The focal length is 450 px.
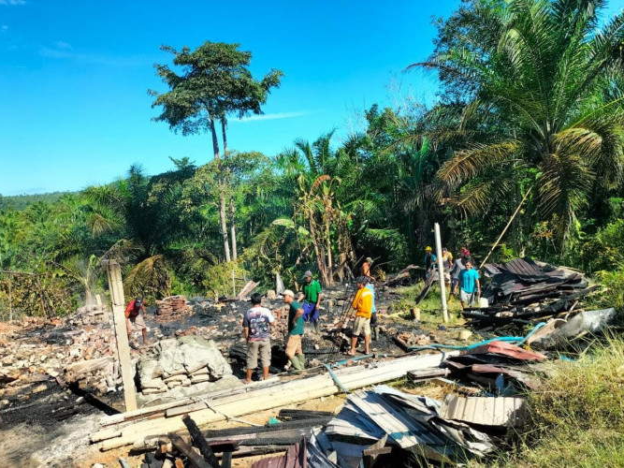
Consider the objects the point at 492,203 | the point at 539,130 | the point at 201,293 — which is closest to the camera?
the point at 539,130

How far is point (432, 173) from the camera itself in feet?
61.2

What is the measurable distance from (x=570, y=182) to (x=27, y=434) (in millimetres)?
11812

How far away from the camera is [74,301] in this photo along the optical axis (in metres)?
22.3

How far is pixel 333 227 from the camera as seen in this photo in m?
19.8

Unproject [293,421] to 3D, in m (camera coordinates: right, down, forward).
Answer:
(-0.24, 2.43, 5.83)

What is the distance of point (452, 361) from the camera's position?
271 inches

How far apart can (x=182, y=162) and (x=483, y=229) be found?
16.9 m

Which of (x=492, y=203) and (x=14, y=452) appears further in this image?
(x=492, y=203)

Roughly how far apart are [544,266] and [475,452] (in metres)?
8.51

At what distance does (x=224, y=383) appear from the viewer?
7.75 m

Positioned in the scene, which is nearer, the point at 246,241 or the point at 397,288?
the point at 397,288

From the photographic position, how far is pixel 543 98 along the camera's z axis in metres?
11.1

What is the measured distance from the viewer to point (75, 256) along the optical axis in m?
20.8

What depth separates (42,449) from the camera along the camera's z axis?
20.7 feet

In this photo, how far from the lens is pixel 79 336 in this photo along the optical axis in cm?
1250

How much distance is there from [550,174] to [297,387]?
8.04 m

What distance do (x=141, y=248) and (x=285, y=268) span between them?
6.76 metres

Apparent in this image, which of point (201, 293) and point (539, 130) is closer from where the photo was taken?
point (539, 130)

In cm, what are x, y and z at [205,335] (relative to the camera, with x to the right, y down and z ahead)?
(-279, 265, 1177)

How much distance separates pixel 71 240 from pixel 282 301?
12192mm

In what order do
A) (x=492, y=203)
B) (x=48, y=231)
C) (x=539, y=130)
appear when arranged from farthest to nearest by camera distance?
(x=48, y=231)
(x=492, y=203)
(x=539, y=130)

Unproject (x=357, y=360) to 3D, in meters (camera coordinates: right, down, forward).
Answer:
(0.83, 2.31, 8.23)
